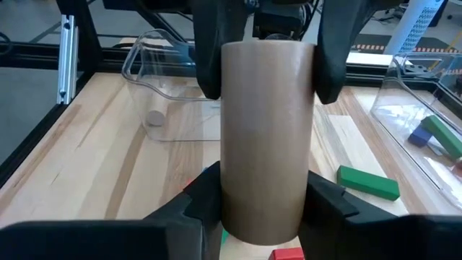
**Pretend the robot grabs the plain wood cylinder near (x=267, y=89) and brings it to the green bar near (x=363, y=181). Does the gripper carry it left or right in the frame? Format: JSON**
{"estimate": "right"}

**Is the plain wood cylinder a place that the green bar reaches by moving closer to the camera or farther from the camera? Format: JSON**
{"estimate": "closer"}

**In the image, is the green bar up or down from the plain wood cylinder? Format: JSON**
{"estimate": "down"}

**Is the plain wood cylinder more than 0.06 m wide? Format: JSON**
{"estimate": false}

